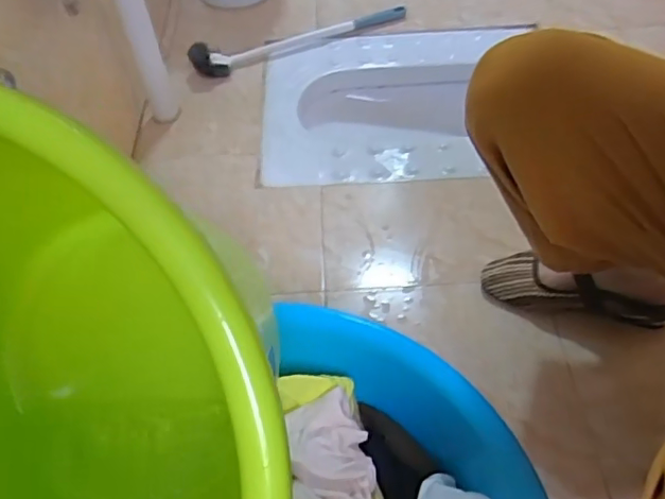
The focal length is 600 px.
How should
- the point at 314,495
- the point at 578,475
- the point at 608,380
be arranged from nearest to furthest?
the point at 314,495 < the point at 578,475 < the point at 608,380

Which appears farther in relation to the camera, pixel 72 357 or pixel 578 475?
pixel 578 475

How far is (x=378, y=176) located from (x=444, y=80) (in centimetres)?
34.2

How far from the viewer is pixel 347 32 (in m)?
1.217

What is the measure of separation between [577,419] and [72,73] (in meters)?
0.822

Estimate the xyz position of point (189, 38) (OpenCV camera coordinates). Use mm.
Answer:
(-290, -427, 1228)

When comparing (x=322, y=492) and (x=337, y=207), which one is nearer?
(x=322, y=492)

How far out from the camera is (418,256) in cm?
85.6

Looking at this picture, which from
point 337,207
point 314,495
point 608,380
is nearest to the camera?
point 314,495

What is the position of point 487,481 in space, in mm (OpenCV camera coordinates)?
(136, 204, 522)

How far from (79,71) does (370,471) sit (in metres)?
0.706

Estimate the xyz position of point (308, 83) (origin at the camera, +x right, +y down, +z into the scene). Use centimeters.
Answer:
(-4.6, -31.7, 115.0)

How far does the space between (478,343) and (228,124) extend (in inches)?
22.80

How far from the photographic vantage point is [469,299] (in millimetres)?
801

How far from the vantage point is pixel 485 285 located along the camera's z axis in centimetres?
78.8

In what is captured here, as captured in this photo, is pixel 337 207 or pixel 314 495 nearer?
pixel 314 495

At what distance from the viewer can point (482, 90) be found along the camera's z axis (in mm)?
450

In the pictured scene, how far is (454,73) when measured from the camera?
1175 millimetres

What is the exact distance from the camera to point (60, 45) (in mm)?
823

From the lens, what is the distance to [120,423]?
1.682 feet

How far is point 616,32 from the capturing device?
47.82 inches

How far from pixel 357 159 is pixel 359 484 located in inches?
23.49

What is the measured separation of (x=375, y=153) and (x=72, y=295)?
1.972 feet
